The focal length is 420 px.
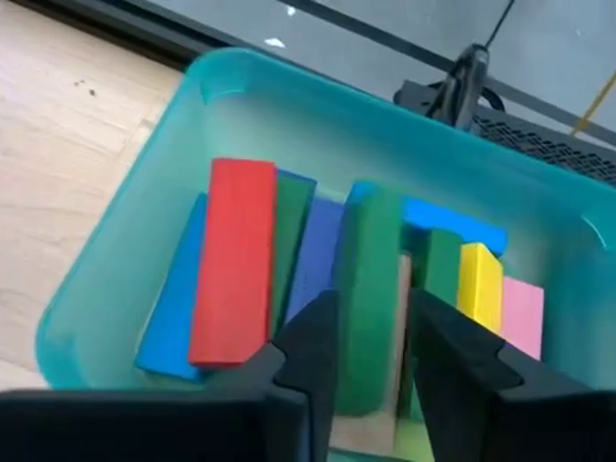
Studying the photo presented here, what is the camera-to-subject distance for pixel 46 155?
7.76 inches

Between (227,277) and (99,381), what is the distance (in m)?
0.049

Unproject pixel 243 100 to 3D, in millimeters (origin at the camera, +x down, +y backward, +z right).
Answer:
(-52, -169, -26)

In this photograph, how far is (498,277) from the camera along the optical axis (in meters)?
0.175

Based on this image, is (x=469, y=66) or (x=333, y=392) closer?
(x=333, y=392)

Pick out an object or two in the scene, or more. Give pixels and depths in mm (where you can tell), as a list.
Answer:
- long green plastic bar (372, 295)
- teal plastic tray (113, 277): 132 mm

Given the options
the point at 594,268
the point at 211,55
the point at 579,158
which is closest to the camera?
the point at 211,55

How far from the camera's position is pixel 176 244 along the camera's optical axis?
17.2cm

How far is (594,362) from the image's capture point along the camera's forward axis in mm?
157

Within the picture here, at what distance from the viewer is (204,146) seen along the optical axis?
0.567ft

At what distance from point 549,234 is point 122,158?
204 mm

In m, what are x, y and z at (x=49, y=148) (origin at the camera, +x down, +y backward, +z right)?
(-0.038, -0.199, -0.119)

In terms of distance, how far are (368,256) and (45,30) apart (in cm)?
21.2

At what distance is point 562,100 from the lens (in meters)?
1.544

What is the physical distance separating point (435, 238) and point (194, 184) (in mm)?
101

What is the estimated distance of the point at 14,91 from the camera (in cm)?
20.8

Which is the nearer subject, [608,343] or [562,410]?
[562,410]

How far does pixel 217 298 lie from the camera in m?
0.138
